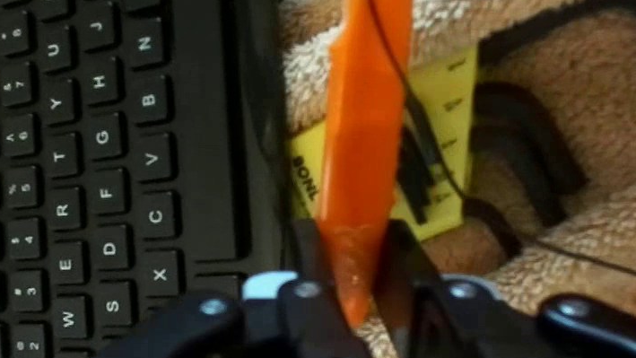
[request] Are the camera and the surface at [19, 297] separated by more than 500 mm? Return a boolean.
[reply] False
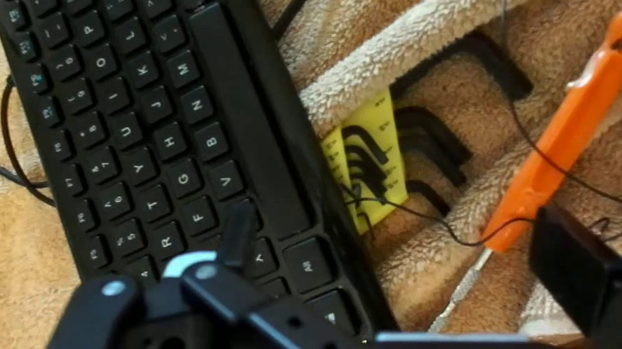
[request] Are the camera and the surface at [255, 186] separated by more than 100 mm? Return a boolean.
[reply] True
